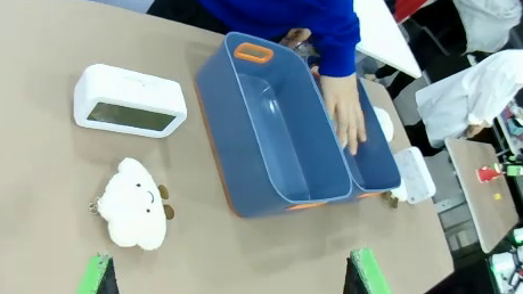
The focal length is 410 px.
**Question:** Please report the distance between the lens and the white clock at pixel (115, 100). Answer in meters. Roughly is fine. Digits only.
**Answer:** 0.46

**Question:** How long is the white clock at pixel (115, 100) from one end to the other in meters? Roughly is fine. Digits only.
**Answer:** 0.14

